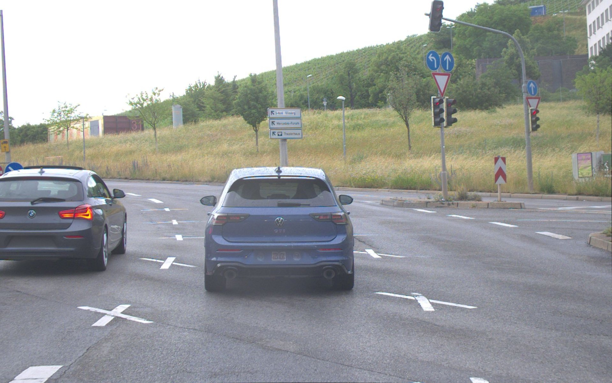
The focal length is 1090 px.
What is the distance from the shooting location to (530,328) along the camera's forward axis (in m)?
10.3

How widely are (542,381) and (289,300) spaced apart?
4.74m

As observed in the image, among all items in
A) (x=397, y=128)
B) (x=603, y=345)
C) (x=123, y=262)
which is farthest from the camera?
(x=397, y=128)

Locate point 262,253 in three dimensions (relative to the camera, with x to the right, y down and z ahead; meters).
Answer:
(-0.45, 0.70, 11.76)

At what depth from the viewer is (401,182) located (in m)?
44.9

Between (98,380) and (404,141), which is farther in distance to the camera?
(404,141)

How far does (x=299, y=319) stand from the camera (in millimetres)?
10867

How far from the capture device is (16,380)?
8.01 meters

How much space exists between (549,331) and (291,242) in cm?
302

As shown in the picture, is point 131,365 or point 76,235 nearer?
point 131,365

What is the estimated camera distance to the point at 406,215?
27.0m

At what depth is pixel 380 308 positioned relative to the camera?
460 inches

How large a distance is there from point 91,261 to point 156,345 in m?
4.89

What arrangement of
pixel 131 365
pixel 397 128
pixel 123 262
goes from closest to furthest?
pixel 131 365 → pixel 123 262 → pixel 397 128

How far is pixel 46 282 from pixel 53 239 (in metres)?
0.64

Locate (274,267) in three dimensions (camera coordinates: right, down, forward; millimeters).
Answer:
(-316, 849, 11728)

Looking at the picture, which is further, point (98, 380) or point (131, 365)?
point (131, 365)

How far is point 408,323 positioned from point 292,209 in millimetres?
1961

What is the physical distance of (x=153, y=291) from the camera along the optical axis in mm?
13189

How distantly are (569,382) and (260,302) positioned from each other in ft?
15.2

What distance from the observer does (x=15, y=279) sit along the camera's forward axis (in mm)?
14436

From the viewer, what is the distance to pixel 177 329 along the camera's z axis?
10.3 m

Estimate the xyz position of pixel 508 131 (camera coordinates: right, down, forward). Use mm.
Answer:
(13117, -3599, 69942)
